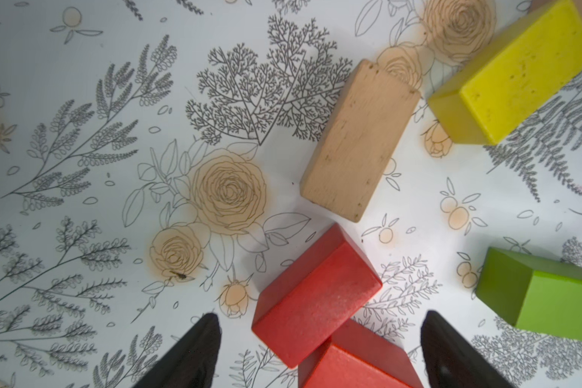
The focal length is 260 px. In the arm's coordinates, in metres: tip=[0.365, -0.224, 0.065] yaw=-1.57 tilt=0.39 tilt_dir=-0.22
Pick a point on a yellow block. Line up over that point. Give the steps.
Yellow block: at (543, 49)
Where the gripper would land: (312, 291)
Offset right in the picture ≈ 0.098 m
Offset up in the picture ≈ 0.102 m
Picture right, in the arm's axes = (cos(yaw), sin(yaw)) = (cos(-1.57), sin(-1.57)) = (0.001, -1.000)
Picture up, in the arm's axes = (-sin(yaw), cos(yaw)) = (1.000, 0.001)
Move = offset right × picture right + offset up × picture up = 0.098 × (0.001, -1.000) + 0.102 × (1.000, 0.001) = (0.102, -0.098) m
Goal = tip + move = (0.365, -0.224) + (0.102, -0.098) = (0.467, -0.322) m
Distance to move = √(0.102² + (-0.098)²) = 0.141 m
Lined up before moving (within 0.02 m)? 0.141 ≥ 0.02, so no
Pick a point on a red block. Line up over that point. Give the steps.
Red block: at (329, 282)
Where the gripper would land: (312, 291)
Offset right in the picture ≈ 0.007 m
Offset up in the picture ≈ 0.004 m
Picture right, in the arm's axes = (cos(yaw), sin(yaw)) = (cos(-1.57), sin(-1.57)) = (0.001, -1.000)
Picture up, in the arm's axes = (-sin(yaw), cos(yaw)) = (1.000, 0.001)
Move = offset right × picture right + offset up × picture up = 0.007 × (0.001, -1.000) + 0.004 × (1.000, 0.001) = (0.004, -0.007) m
Goal = tip + move = (0.365, -0.224) + (0.004, -0.007) = (0.369, -0.231) m
Distance to move = √(0.004² + (-0.007)²) = 0.008 m
Lined up before moving (within 0.02 m)? 0.008 < 0.02, so yes
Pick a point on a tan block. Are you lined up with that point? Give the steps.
Tan block: at (377, 101)
Where the gripper would land: (312, 291)
Offset right in the picture ≈ 0.027 m
Offset up in the picture ≈ 0.080 m
Picture right, in the arm's axes = (cos(yaw), sin(yaw)) = (cos(-1.57), sin(-1.57)) = (0.001, -1.000)
Picture up, in the arm's axes = (-sin(yaw), cos(yaw)) = (1.000, 0.001)
Move = offset right × picture right + offset up × picture up = 0.027 × (0.001, -1.000) + 0.080 × (1.000, 0.001) = (0.080, -0.027) m
Goal = tip + move = (0.365, -0.224) + (0.080, -0.027) = (0.445, -0.251) m
Distance to move = √(0.080² + (-0.027)²) = 0.084 m
Lined up (within 0.02 m)? 0.084 ≥ 0.02, so no
